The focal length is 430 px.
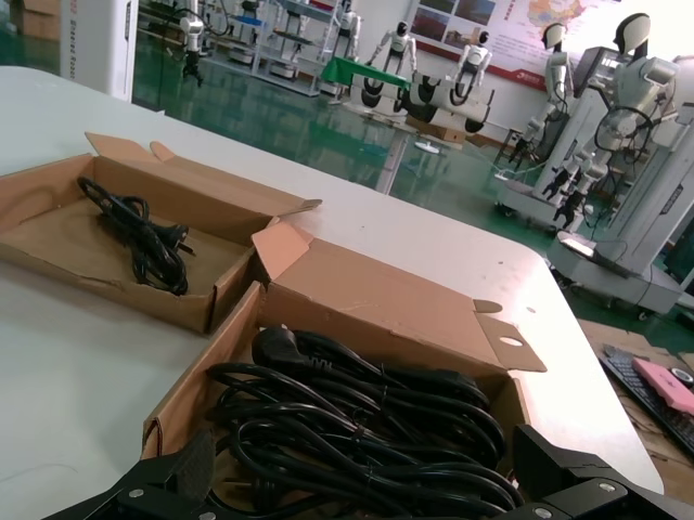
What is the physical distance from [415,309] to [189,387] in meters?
0.257

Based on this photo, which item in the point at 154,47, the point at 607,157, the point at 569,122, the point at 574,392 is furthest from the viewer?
the point at 154,47

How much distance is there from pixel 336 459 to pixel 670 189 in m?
2.337

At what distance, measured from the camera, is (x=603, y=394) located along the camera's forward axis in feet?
1.570

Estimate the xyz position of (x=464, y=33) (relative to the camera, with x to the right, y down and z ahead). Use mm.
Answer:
(1339, -2649, 4867)

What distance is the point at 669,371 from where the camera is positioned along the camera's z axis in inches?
49.22

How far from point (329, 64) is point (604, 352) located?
4018 mm

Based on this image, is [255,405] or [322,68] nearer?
[255,405]

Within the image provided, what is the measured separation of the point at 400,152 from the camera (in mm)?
1911

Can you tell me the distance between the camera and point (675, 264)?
2417mm

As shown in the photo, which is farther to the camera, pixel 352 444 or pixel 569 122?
pixel 569 122

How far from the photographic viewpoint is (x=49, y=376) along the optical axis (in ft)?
0.977

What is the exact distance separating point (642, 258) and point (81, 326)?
241.8 centimetres

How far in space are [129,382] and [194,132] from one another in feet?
2.176

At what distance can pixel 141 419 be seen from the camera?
29.1 cm

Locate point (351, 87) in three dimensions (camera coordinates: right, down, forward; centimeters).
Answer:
(1.4, -74.8, 181.1)

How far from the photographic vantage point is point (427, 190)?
3.470 m

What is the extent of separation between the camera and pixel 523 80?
493.0 cm

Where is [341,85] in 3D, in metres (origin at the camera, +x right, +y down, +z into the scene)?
(-0.081, -1.888, 4.513)

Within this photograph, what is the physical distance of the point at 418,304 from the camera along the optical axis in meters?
0.467

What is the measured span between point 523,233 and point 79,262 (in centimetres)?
314.9

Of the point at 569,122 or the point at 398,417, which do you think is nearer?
the point at 398,417

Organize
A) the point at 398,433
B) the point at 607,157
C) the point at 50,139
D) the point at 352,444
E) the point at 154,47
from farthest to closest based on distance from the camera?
the point at 154,47 > the point at 607,157 > the point at 50,139 > the point at 398,433 > the point at 352,444
